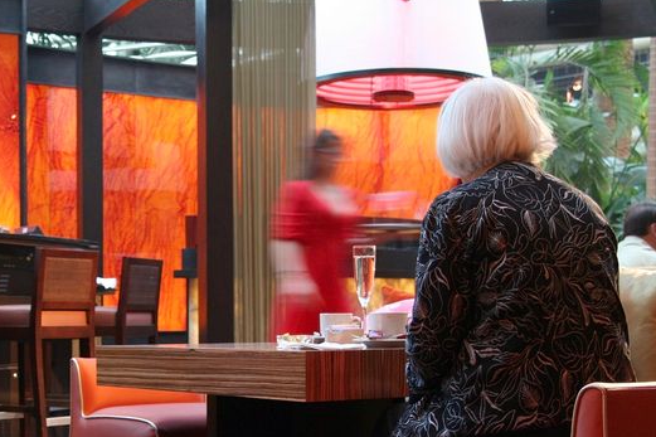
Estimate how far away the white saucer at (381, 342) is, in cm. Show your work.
Edge pixels: (361, 342), (405, 341)
Real span ≈ 11.6 cm
Apparent span = √((405 − 361)² + (342 − 341)²) = 44 px
Focal length ≈ 1160 px
Distance = focal length × real span ÷ apparent span = 1160 × 11.6 ÷ 44 = 305.8 cm
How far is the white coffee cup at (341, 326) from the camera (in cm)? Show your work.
Edge pixels: (319, 328), (363, 328)
Real span ≈ 11.8 cm
Apparent span = 363 − 319 = 44 px
Distance = focal length × real span ÷ apparent span = 1160 × 11.8 ÷ 44 = 311.1 cm
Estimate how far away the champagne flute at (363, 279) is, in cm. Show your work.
Edge pixels: (364, 244), (364, 314)
Real span ≈ 18.9 cm
Apparent span = 314 − 244 = 70 px
Distance = focal length × real span ÷ apparent span = 1160 × 18.9 ÷ 70 = 313.2 cm
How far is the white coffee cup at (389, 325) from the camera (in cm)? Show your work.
Edge pixels: (365, 323), (406, 326)
Real span ≈ 11.3 cm
Apparent span = √((406 − 365)² + (326 − 323)²) = 41 px
Distance = focal length × real span ÷ apparent span = 1160 × 11.3 ÷ 41 = 319.7 cm
